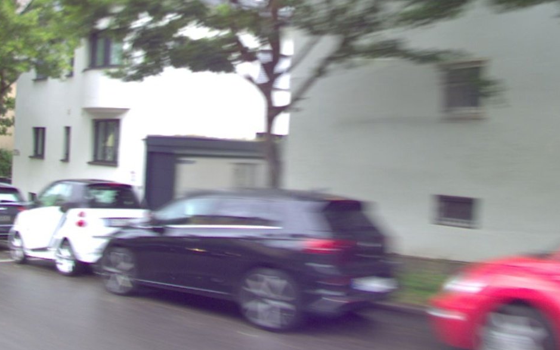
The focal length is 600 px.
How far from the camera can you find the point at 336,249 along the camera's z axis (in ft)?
19.2

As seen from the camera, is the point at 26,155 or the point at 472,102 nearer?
the point at 472,102

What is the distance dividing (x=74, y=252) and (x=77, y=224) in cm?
43

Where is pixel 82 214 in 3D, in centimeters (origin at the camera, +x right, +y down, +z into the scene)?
(-314, 61, 925)

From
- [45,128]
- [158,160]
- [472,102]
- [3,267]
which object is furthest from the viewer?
[45,128]

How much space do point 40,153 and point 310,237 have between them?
1966cm

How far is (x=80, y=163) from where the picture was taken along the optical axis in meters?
20.3

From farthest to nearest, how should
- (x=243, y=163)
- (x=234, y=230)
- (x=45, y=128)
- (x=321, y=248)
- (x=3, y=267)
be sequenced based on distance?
1. (x=45, y=128)
2. (x=243, y=163)
3. (x=3, y=267)
4. (x=234, y=230)
5. (x=321, y=248)

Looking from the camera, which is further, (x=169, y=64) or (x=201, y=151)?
(x=201, y=151)

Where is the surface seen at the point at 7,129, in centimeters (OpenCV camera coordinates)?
(-1420, -228, 3003)

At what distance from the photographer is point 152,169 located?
58.9 ft

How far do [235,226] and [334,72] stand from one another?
7648 mm

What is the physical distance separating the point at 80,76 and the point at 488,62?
46.9 ft

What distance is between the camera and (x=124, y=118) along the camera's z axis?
18408 mm

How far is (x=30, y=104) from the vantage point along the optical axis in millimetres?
23356

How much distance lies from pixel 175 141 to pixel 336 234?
38.3ft

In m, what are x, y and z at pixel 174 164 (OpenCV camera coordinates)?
(-3.10, -0.28, 17.18)

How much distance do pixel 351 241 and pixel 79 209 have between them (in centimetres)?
505

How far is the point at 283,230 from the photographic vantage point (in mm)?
6320

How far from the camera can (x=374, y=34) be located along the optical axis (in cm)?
907

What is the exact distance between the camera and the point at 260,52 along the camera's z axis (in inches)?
385

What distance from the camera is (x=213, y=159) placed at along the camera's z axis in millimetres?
16886

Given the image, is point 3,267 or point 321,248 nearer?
point 321,248
